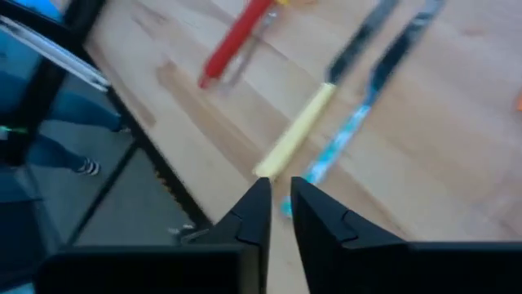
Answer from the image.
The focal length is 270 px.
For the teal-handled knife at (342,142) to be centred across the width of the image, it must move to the left.
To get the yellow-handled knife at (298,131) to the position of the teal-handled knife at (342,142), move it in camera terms 4 centimeters right, 1 centimeter down and 2 centimeters back.
